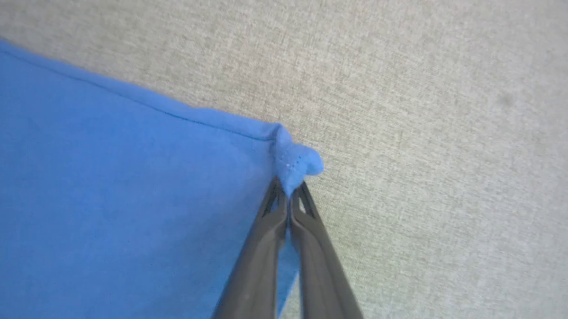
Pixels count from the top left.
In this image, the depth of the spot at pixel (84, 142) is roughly 86 millimeters.
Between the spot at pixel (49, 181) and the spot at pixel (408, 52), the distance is 168 millimeters.
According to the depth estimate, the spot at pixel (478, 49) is 127 millimeters from the camera.
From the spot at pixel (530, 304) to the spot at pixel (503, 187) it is 82 millimeters.
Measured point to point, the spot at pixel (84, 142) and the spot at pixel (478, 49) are 196 millimeters apart.
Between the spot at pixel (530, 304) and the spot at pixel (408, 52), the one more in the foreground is the spot at pixel (408, 52).
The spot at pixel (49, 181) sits 84 millimeters from the camera.
